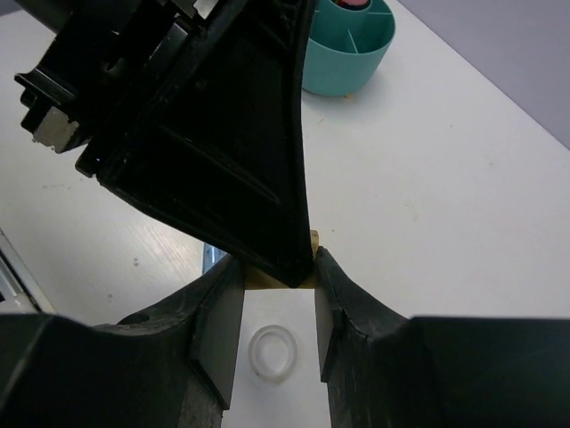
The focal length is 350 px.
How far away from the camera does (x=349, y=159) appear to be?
469 mm

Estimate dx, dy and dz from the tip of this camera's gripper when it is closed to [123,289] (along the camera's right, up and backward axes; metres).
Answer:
(-0.165, -0.059, -0.201)

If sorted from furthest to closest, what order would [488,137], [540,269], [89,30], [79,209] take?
[488,137] > [540,269] > [79,209] > [89,30]

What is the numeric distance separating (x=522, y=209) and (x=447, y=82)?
236 mm

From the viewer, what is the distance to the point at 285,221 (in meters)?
0.125

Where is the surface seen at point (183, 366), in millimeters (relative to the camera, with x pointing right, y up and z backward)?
(-20, -29, -65)

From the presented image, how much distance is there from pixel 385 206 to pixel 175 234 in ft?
0.848

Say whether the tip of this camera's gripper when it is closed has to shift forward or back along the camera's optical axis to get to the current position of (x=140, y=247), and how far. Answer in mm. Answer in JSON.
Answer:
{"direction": "forward", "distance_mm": 221}

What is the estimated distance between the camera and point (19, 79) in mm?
78

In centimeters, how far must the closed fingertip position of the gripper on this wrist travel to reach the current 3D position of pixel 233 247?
3.3

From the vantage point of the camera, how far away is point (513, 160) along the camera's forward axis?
529mm

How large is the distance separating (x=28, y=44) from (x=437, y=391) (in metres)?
0.592

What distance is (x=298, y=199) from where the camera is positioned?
12.3cm

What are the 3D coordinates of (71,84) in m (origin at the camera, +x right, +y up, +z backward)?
(-0.053, 0.031, -0.083)

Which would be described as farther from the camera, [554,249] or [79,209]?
[554,249]

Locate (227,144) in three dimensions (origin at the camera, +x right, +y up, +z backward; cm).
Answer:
(-2.0, 2.1, -10.7)

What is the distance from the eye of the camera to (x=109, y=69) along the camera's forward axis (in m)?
0.088

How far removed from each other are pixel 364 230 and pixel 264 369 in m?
0.196

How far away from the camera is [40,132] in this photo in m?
0.081

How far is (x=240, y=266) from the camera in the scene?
12.9 cm

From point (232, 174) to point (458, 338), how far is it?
0.288 ft

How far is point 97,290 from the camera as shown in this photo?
0.345 metres

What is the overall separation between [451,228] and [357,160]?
151 mm

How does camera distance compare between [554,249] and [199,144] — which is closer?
[199,144]

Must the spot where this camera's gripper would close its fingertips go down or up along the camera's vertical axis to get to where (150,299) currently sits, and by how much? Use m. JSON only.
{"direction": "down", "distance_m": 0.069}

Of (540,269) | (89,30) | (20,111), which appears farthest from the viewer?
(540,269)
